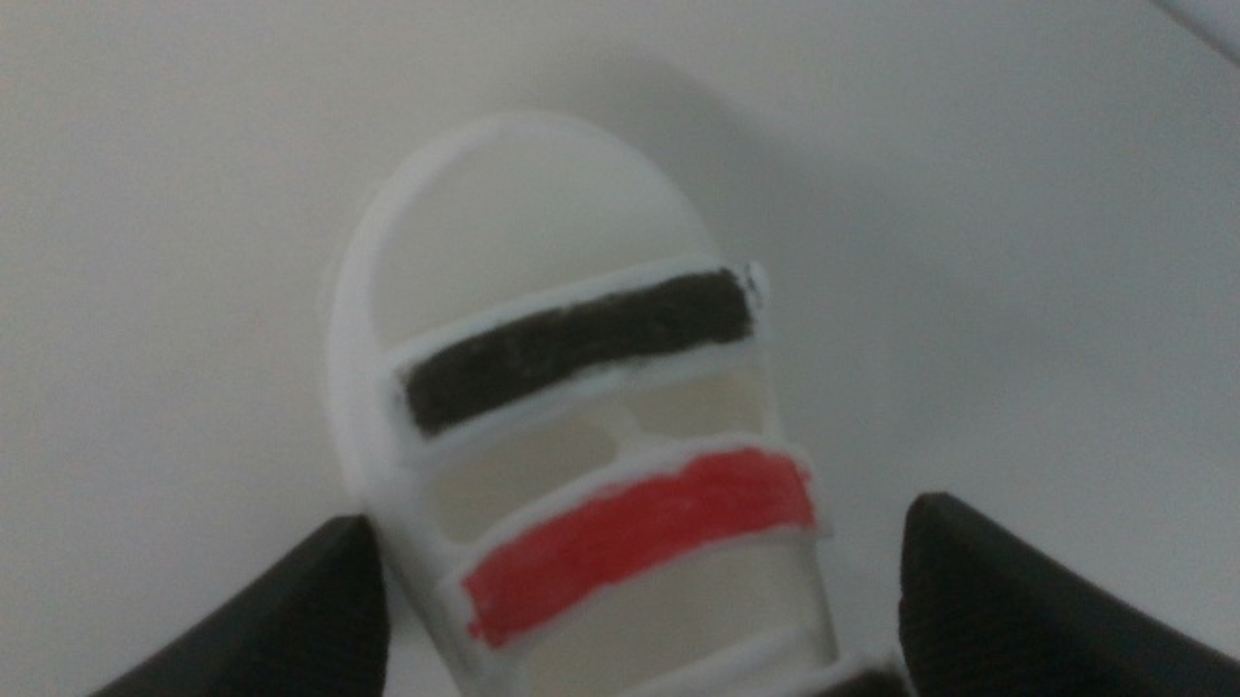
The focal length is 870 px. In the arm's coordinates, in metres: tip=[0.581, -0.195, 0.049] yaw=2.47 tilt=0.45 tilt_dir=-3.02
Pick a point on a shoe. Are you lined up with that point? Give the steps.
Shoe: pixel (582, 446)
Spot straight below the gripper: (657, 563)
Error right in the picture ≈ -0.014 m
Error up in the picture ≈ 0.019 m
Picture right, in the arm's axes = (cos(yaw), sin(yaw)) = (cos(2.47), sin(2.47)) = (-0.783, 0.622)
Picture up, in the arm's axes = (-sin(yaw), cos(yaw)) = (-0.622, -0.783)
Move = error right × picture right + error up × picture up = -0.014 × (-0.783, 0.622) + 0.019 × (-0.622, -0.783) = (-0.001, -0.024) m
New position = tip + move = (0.581, -0.195) + (-0.001, -0.024) = (0.580, -0.219) m
Length of the move = √((-0.001)² + (-0.024)²) = 0.024 m
Lined up (within 0.02 m)? 0.024 ≥ 0.02, so no
